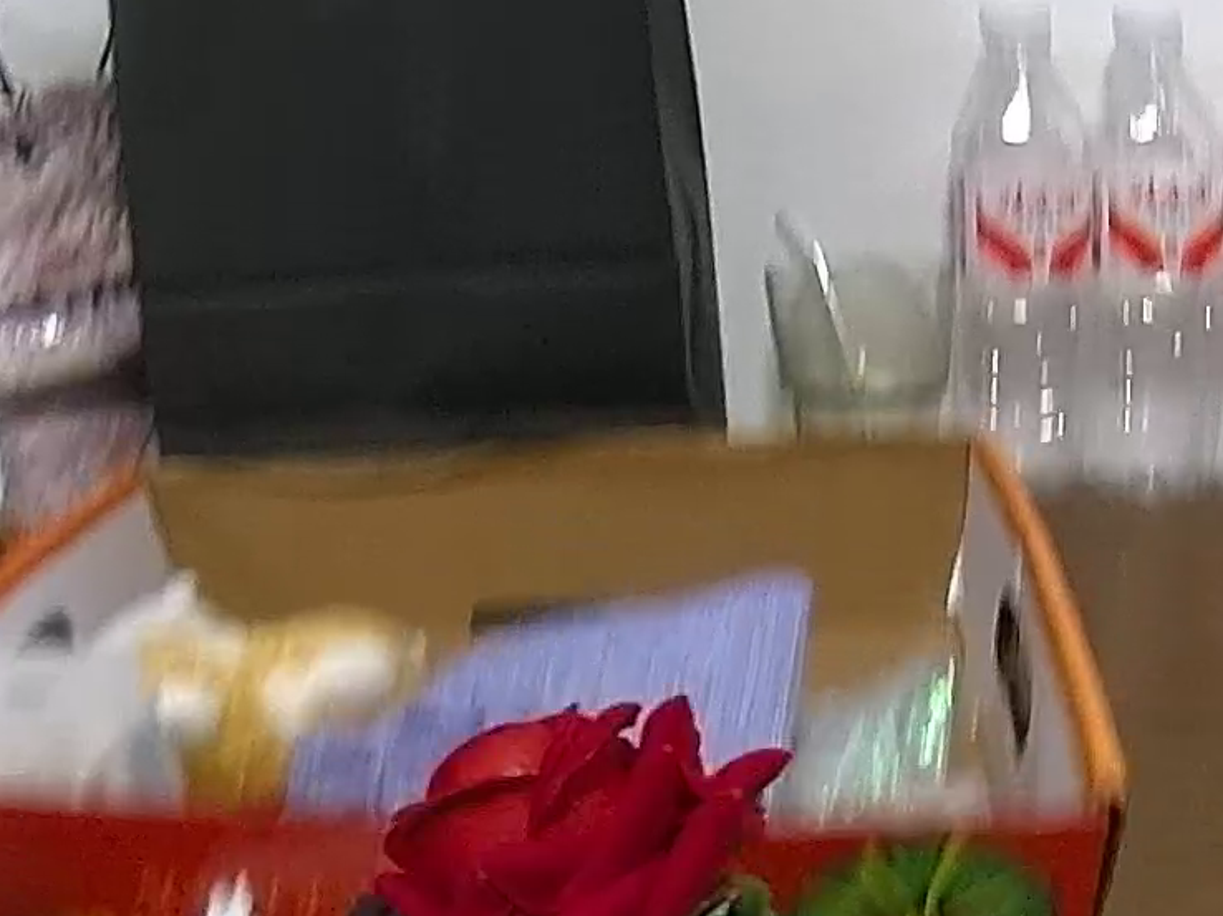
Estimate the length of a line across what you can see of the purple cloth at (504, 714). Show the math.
Actual size ≈ 13.2 cm
Endpoints: (293, 755), (804, 656)
Size in the image = √((804 - 293)² + (755 - 656)²) = 521 px
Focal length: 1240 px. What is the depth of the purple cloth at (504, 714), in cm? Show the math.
Depth = focal length × actual size / size in the image = 1240 × 13.2 / 521 = 31.4 cm
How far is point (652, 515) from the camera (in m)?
0.451
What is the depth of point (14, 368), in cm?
56.1
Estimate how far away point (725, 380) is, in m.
0.606
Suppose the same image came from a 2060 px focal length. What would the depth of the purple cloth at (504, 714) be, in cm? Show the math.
Depth = focal length × actual size / size in the image = 2060 × 13.2 / 521 = 52.2 cm
